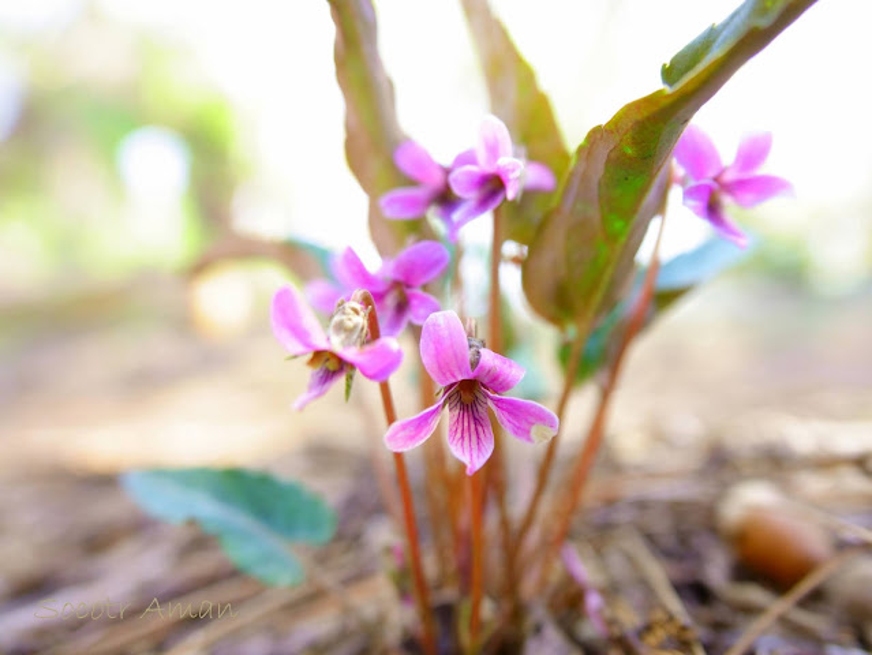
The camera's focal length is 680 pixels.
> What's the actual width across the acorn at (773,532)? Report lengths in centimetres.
1.3 centimetres
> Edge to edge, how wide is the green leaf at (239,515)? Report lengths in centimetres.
1.3 centimetres
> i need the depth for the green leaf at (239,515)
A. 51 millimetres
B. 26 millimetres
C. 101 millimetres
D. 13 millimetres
C. 101 millimetres
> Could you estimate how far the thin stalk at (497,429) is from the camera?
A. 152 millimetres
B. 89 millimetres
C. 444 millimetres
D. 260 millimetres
B. 89 millimetres
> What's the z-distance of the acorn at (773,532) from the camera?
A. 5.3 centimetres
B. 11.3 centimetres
B. 11.3 centimetres
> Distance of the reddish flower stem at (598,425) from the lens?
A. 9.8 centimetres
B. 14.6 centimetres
A. 9.8 centimetres
